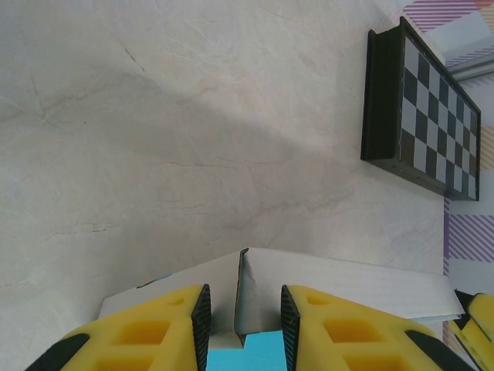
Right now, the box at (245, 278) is 0.8 cm from the gripper tips.
